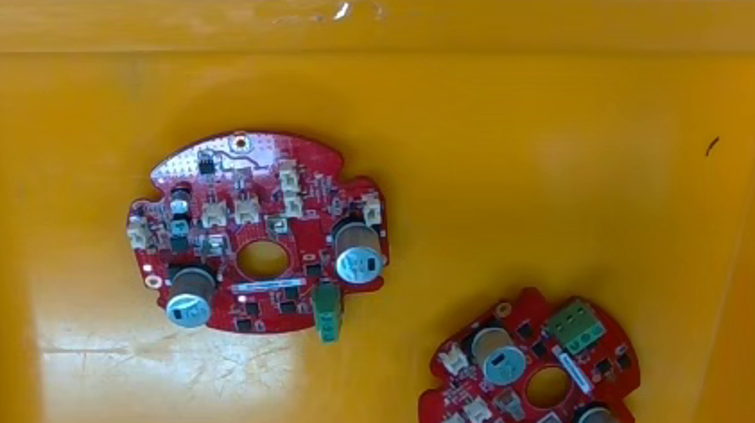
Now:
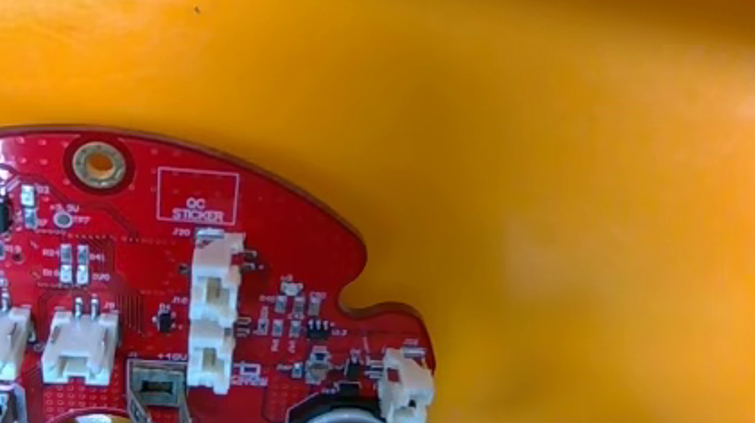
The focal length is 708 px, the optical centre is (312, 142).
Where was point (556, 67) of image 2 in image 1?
[408, 71]
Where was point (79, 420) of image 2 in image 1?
[250, 245]
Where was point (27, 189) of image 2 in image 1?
[218, 156]
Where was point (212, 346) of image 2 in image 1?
[293, 201]
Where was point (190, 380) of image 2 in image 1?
[288, 216]
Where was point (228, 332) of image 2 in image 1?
[298, 194]
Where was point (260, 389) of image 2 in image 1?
[317, 220]
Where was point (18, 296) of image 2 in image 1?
[221, 196]
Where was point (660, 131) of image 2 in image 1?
[460, 88]
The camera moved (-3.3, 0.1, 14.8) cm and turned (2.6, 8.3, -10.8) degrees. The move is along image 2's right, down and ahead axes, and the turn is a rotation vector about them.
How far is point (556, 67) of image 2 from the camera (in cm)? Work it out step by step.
Match in image 1: (408, 71)
Lens distortion: small
Without the rotation = (408, 71) rotated by (-2.6, -8.3, 10.8) degrees = (314, 113)
Shift in x = 314 - 556 = -242 px
Pixels from centre = 314 - 312 = 2 px
Depth = (focal length · move right - pixels from centre · move ahead) / shift = (708 · (-3.3) - 2 · 14.8) / (-242) = (-2336.4 - 29.6) / (-242) = -2366 / (-242) = 9.8 cm
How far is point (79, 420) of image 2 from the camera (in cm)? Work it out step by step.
Match in image 1: (250, 245)
Lens distortion: small
Without the rotation = (250, 245) rotated by (-2.6, -8.3, 10.8) degrees = (122, 257)
Shift in y = 257 - 420 = -163 px
Pixels from centre = 257 - 142 = 115 px
Depth = (focal length · move down - pixels from centre · move ahead) / shift = (708 · 0.1 - 115 · 14.8) / (-163) = (70.8 - 1702) / (-163) = -1631.2 / (-163) = 10.0 cm
